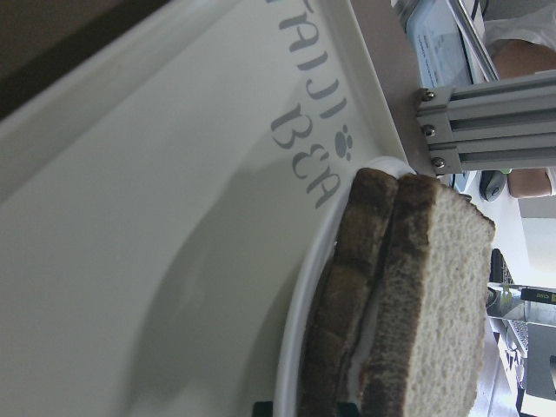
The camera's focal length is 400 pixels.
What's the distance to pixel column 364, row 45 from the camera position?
9.0 in

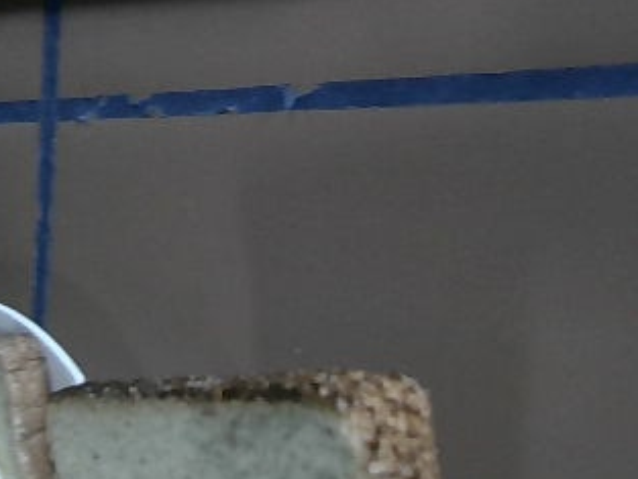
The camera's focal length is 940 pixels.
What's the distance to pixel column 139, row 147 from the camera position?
14.1 in

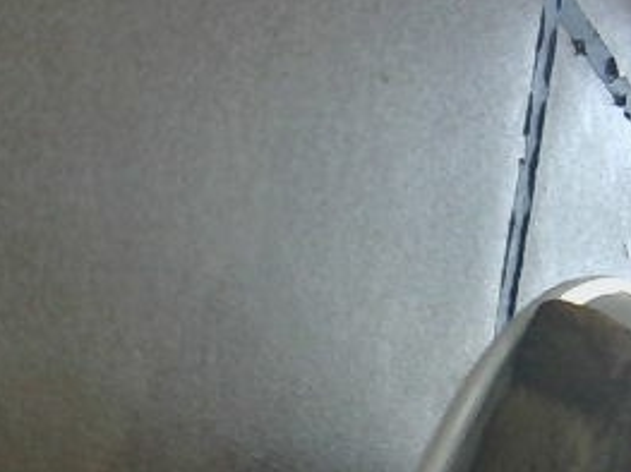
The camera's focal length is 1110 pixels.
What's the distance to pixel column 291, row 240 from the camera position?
7.3 in

